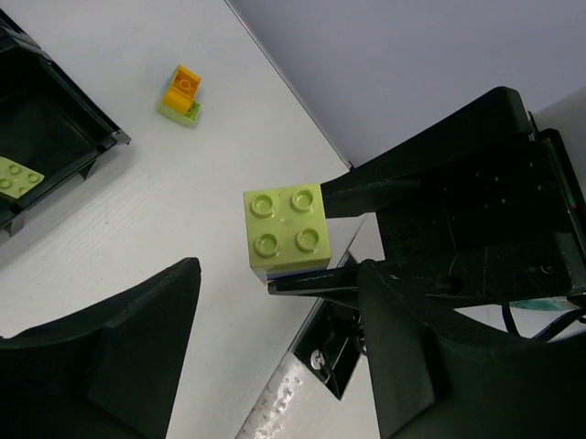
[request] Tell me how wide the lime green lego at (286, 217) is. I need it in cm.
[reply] 3.1
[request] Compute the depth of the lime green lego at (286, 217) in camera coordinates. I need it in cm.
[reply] 14.1
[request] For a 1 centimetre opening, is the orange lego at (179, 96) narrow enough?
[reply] No.
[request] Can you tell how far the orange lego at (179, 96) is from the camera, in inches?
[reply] 17.4
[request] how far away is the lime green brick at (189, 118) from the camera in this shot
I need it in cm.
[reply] 46.8
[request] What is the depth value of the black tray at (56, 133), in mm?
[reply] 378
